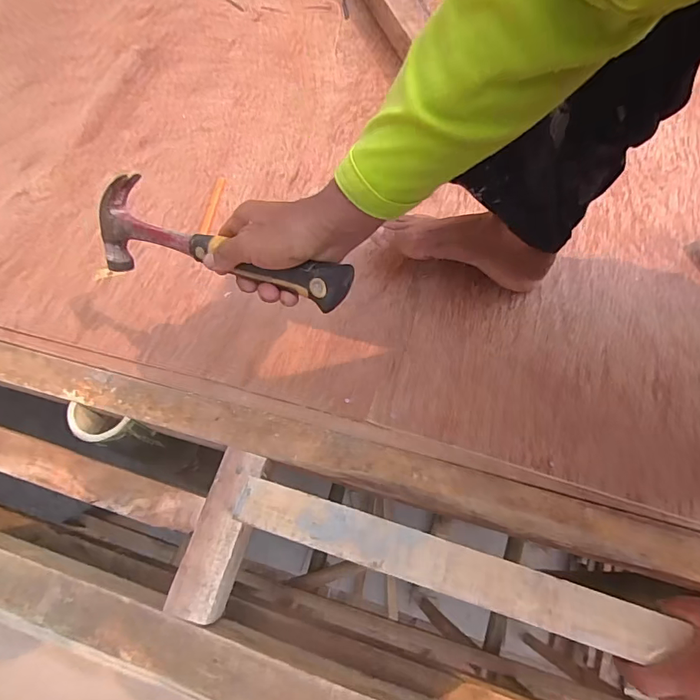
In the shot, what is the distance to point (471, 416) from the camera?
0.520 metres

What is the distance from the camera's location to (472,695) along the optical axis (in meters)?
0.589

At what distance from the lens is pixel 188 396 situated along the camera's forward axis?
55.5 cm

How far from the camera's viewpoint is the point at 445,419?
521 millimetres

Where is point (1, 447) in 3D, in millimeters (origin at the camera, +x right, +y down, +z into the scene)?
(-413, 115, 542)

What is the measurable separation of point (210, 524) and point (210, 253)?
0.293 metres

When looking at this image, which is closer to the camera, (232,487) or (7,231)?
(232,487)

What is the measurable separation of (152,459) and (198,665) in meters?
0.363

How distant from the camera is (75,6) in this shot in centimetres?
87.9

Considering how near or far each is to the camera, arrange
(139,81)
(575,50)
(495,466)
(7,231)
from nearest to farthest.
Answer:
(575,50)
(495,466)
(7,231)
(139,81)

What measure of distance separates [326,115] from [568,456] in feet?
1.985

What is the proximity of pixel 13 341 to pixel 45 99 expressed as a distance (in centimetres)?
44.6

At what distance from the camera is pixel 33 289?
62.1 cm

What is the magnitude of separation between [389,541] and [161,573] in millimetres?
426

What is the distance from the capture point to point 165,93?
75.1 centimetres

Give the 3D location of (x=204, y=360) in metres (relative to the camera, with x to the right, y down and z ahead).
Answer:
(-0.181, 0.014, 0.568)

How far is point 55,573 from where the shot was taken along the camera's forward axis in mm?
489

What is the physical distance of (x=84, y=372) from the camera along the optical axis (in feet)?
1.886

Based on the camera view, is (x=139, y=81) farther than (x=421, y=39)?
Yes

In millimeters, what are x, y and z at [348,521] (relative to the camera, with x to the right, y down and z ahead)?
(-1, 164, 440)

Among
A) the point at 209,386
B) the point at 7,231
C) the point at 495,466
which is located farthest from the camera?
the point at 7,231

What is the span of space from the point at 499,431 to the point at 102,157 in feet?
2.273

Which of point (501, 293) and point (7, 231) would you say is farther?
point (7, 231)
